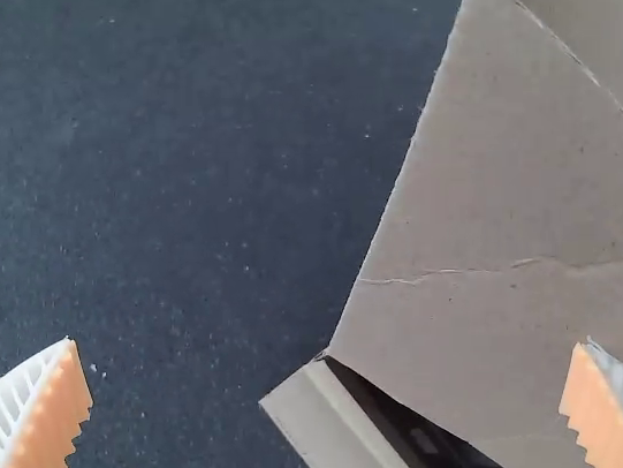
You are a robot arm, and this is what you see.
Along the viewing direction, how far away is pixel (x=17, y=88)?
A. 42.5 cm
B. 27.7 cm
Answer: B
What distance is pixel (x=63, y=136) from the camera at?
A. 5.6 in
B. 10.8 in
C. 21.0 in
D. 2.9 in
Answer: B
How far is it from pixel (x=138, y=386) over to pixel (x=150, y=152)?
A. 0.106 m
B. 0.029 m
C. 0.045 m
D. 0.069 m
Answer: A
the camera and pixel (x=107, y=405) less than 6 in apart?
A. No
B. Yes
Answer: A
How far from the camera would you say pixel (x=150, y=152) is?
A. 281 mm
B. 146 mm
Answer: A
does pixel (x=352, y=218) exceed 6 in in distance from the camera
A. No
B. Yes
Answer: B
